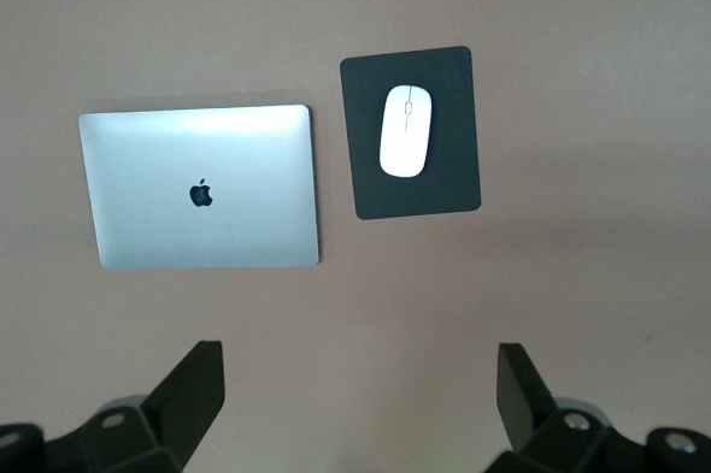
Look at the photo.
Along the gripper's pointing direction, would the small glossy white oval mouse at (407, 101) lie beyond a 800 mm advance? No
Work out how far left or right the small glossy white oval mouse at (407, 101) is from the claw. Right by 0.032 m
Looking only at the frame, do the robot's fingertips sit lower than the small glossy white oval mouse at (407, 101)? Yes
